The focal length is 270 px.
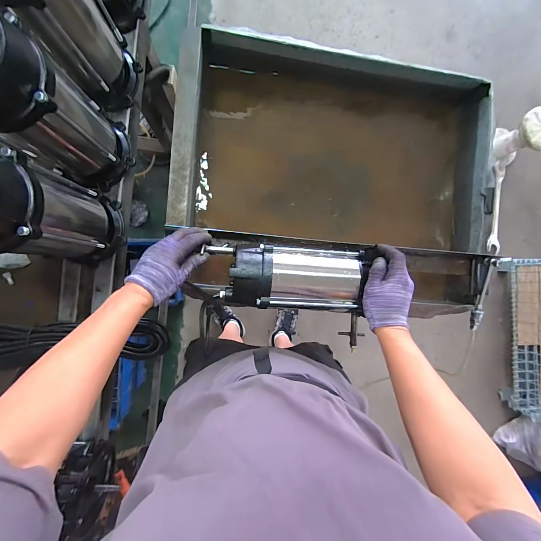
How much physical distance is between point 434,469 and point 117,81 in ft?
2.73

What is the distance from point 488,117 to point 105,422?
3.787 feet

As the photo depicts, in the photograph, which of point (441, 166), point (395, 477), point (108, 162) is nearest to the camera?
point (395, 477)

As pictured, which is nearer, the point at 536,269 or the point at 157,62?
the point at 157,62

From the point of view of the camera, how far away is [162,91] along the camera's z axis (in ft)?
2.44

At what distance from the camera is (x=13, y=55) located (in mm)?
288

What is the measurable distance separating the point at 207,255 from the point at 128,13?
482mm

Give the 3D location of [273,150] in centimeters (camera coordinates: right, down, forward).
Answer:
(0.9, -33.9, 76.5)

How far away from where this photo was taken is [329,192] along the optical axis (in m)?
0.79

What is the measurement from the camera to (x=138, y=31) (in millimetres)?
559

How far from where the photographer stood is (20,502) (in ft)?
0.75

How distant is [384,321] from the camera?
17.69 inches

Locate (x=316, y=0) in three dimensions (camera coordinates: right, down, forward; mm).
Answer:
(248, -1452, 1451)

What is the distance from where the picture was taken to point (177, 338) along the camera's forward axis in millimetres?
1277

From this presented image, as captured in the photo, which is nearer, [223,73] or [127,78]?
[127,78]

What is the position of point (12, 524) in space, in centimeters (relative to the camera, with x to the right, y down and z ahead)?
(-20.4, 20.0, 21.3)

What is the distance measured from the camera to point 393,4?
4.943 feet

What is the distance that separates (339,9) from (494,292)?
1.86m

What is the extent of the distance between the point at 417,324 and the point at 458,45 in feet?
5.34

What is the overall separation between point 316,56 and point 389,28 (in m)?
1.36

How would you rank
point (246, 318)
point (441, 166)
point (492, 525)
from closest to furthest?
point (492, 525), point (441, 166), point (246, 318)

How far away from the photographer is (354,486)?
0.22 metres

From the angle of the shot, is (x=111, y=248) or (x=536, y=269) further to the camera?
(x=536, y=269)
